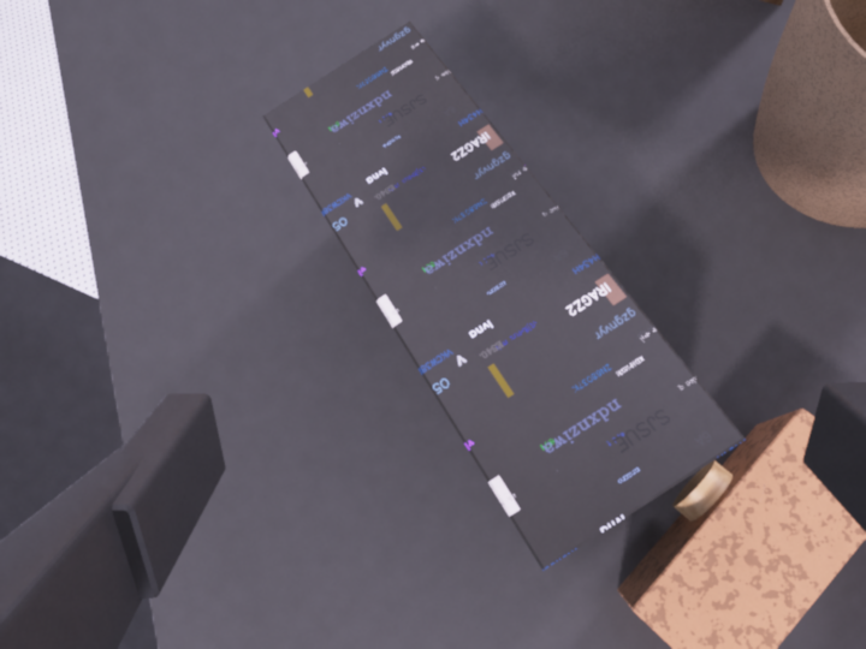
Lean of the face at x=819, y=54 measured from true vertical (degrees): 1°
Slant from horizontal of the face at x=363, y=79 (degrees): 0°
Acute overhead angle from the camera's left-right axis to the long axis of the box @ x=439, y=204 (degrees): 59°
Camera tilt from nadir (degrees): 19°
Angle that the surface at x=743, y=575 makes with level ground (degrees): 0°
